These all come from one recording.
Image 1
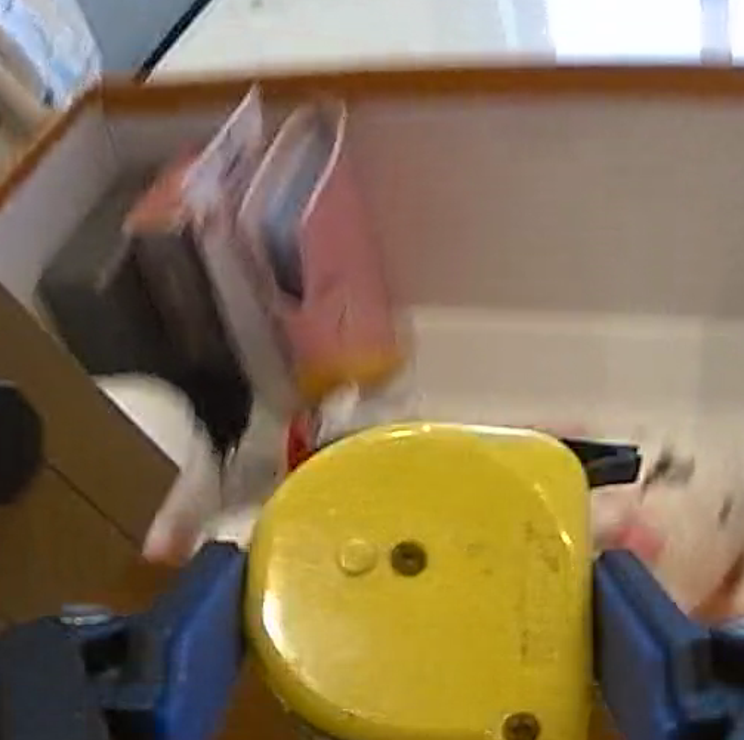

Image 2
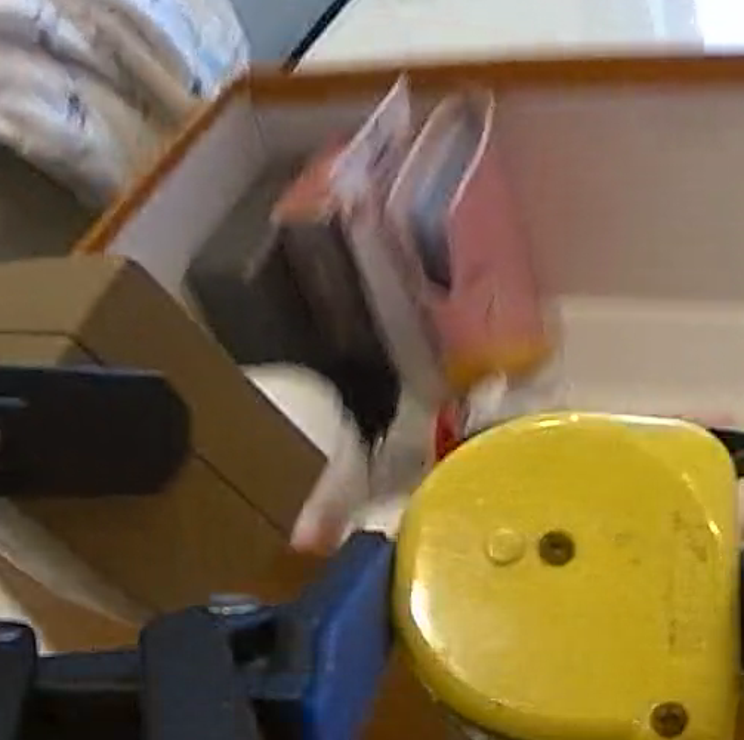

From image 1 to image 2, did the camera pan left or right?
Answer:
left
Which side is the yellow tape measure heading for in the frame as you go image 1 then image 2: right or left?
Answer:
right
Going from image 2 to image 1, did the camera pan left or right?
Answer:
right
